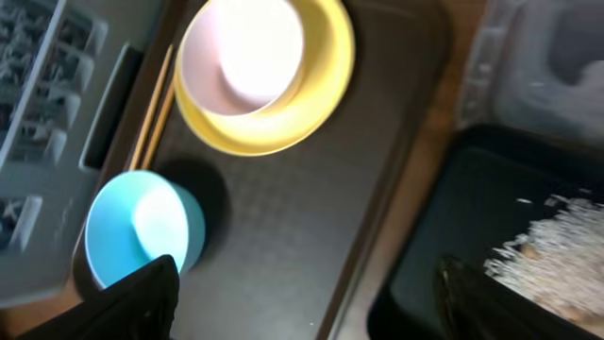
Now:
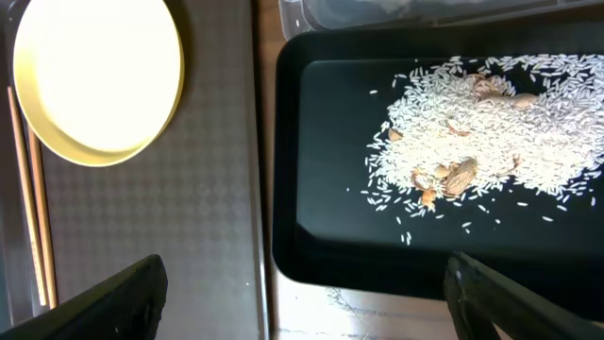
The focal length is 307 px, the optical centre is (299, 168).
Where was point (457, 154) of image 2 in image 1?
[598, 304]
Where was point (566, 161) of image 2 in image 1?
out of view
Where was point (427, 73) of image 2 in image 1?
[590, 207]
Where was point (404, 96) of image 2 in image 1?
[554, 219]
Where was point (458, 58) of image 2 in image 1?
out of view
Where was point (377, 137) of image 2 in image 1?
[508, 245]
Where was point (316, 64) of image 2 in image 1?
[476, 150]
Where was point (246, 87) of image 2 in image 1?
[394, 141]
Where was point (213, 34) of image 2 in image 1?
[382, 80]
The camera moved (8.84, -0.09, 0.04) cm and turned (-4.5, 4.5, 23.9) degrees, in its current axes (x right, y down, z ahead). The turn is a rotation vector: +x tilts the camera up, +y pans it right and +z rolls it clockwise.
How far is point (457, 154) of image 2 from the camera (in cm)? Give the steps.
Same point in image 1: (598, 304)
Lens distortion: small
With the camera's turn undone = (598, 304) rotated by (4.5, -4.5, -23.9) degrees = (572, 153)
Parallax in x = 572 - 457 = 115 px
Pixels from centre = 572 - 299 = 273 px
Depth = (focal length * move right - pixels from centre * move ahead) / parallax = (307 * 8.84 - 273 * 0.04) / 115 = (2713.88 - 10.92) / 115 = 2702.96 / 115 = 23.5 cm
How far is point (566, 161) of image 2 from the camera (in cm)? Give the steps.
Same point in image 1: out of view, so can't triangulate
Depth by eye ≈ 22.2 cm
